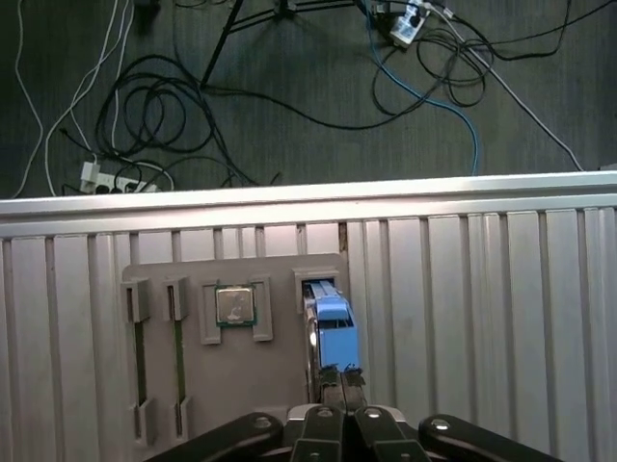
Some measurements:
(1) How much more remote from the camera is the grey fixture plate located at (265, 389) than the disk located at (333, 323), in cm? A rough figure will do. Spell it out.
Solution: fifteen centimetres
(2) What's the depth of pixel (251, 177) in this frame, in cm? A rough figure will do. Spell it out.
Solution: one hundred nineteen centimetres
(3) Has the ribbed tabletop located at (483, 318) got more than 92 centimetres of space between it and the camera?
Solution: no
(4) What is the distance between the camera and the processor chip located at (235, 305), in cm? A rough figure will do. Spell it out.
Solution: thirty-four centimetres
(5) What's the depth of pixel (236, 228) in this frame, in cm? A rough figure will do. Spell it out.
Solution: thirty-six centimetres
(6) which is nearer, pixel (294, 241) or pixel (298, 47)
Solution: pixel (294, 241)
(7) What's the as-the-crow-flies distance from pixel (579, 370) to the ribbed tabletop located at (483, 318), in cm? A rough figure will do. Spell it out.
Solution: eleven centimetres
